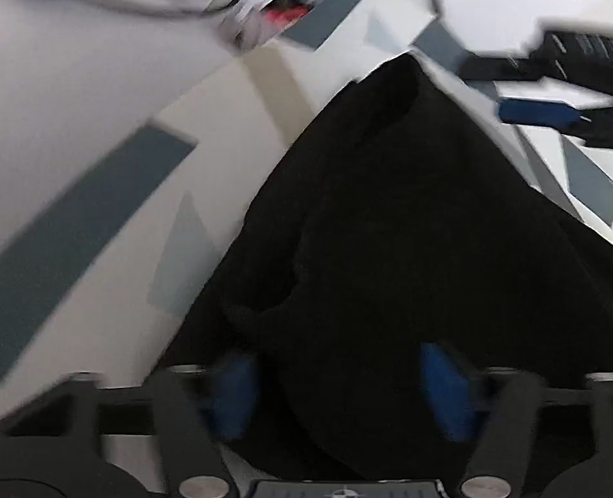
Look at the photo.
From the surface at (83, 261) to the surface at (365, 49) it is 29.2 cm.
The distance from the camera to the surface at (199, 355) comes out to 15.6 cm.
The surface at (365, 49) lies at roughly 36.3 cm from the camera.
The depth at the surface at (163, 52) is 23.2 cm.
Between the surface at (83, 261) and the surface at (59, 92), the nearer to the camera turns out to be the surface at (83, 261).
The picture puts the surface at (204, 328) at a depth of 16.0 cm.
